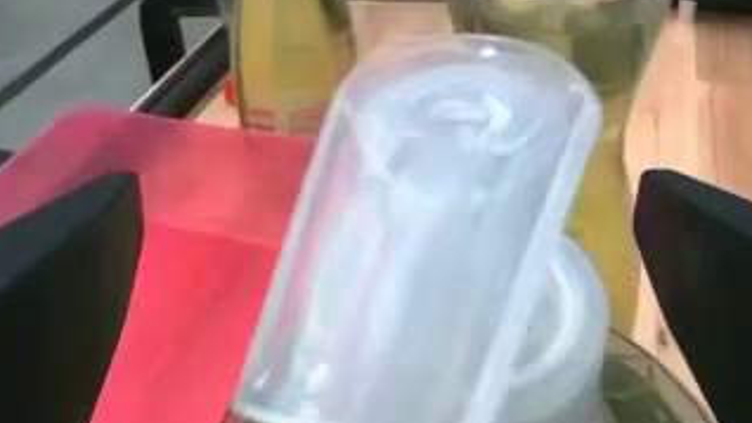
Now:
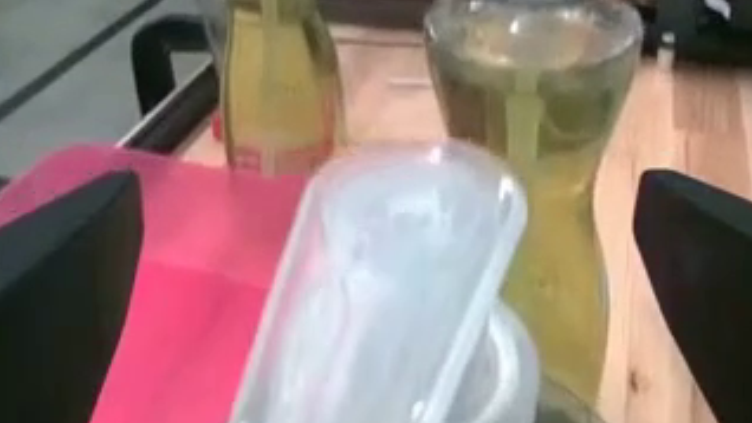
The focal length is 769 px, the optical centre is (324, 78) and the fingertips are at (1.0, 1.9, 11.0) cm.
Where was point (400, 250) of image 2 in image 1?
[450, 158]
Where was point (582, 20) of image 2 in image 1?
out of view
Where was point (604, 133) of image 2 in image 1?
[634, 76]
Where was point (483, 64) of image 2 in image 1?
[506, 0]
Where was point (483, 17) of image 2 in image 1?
out of view
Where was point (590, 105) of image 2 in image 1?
[619, 42]
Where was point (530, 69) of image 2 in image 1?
[556, 4]
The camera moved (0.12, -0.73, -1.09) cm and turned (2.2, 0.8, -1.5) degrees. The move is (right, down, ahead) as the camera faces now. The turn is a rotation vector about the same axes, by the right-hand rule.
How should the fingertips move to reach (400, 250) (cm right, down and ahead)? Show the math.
Match in image 1: (450, 158)
Lens distortion: small
Without the rotation = (450, 158) rotated by (-2.2, -0.8, 1.5) degrees = (437, 191)
Shift in y = 191 − 250 = -59 px
Pixels from centre = 191 − 78 = 113 px
Depth = (focal length × move down − pixels from centre × move ahead) ÷ shift = (769 × (-0.73) − 113 × (-1.09)) ÷ (-59) = (-561.37 − (-123.17)) ÷ (-59) = -438.2 ÷ (-59) = 7.4 cm
Right of the camera = (x − centre x) × depth ÷ focal length = (400 − 324) × 7.4 ÷ 769 = 0.7 cm
Down from the camera = (y − centre y) × depth ÷ focal length = (250 − 78) × 7.4 ÷ 769 = 1.7 cm
From the fingertips = (right, down, depth) − fingertips = (0.7, 1.7, 7.4) − (1.0, 1.9, 11.0) = (-0.3, -0.2, -3.6) cm
Would closing now pinch that exact spot? maybe
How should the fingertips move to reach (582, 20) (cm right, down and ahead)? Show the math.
Match in image 1: out of view, so can't triangulate
Estimated depth ≈ 21.5 cm
Right of the camera = (x − centre x) × depth ÷ focal length = (582 − 324) × 21.5 ÷ 769 = 7.2 cm
Down from the camera = (y − centre y) × depth ÷ focal length = (20 − 78) × 21.5 ÷ 769 = -1.6 cm
From the fingertips = (right, down, depth) − fingertips = (7.2, -1.6, 21.5) − (1.0, 1.9, 11.0) = (6.2, -3.5, 10.5) cm
Would closing now pinch that exact spot? no
